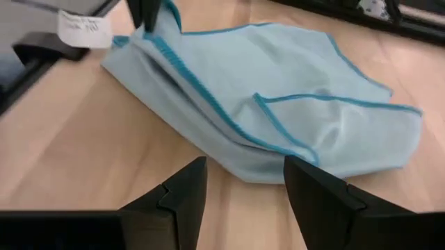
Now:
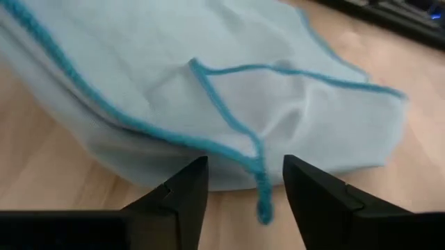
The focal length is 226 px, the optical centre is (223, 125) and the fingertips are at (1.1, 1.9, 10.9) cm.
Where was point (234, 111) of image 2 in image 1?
[291, 130]
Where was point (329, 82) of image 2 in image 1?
[359, 103]
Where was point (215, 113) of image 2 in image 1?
[276, 133]
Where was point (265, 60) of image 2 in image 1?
[304, 86]
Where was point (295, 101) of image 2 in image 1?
[333, 121]
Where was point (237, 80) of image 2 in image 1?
[289, 106]
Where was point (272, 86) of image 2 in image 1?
[315, 109]
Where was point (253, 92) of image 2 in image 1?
[301, 116]
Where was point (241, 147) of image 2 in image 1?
[305, 155]
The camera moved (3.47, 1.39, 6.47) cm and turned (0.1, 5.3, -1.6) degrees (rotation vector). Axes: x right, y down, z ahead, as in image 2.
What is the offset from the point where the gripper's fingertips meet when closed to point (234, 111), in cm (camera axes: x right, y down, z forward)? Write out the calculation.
In image 1: (291, 130)
Lens distortion: small
Corrected for the turn = (291, 130) rotated by (-0.1, -5.3, 1.6) degrees = (269, 132)
Disparity in x = 269 - 234 = 35 px
Pixels from centre = 269 - 223 = 46 px
Depth = (focal length · move right - pixels from centre · move ahead) / disparity = (226 · 3.47 - 46 · 6.47) / 35 = (784.22 - 297.62) / 35 = 486.6 / 35 = 13.9 cm
Right of the camera = (x - centre x) · depth / focal length = (234 - 223) · 13.9 / 226 = 0.7 cm
Down from the camera = (y - centre y) · depth / focal length = (111 - 125) · 13.9 / 226 = -0.9 cm
Offset = (right, down, depth) - fingertips = (0.7, -0.9, 13.9) - (1.1, 1.9, 10.9) = (-0.4, -2.8, 3.0) cm
Between the fingers? no
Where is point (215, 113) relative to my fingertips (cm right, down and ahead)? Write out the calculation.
In image 1: (276, 133)
Lens distortion: small
Corrected for the turn = (276, 133) rotated by (-0.1, -5.3, 1.6) degrees = (254, 134)
Disparity in x = 254 - 215 = 39 px
Pixels from centre = 254 - 223 = 31 px
Depth = (focal length · move right - pixels from centre · move ahead) / disparity = (226 · 3.47 - 31 · 6.47) / 39 = (784.22 - 200.57) / 39 = 583.65 / 39 = 15.0 cm
Right of the camera = (x - centre x) · depth / focal length = (215 - 223) · 15.0 / 226 = -0.5 cm
Down from the camera = (y - centre y) · depth / focal length = (113 - 125) · 15.0 / 226 = -0.8 cm
Offset = (right, down, depth) - fingertips = (-0.5, -0.8, 15.0) - (1.1, 1.9, 10.9) = (-1.6, -2.7, 4.1) cm
Between the fingers? no
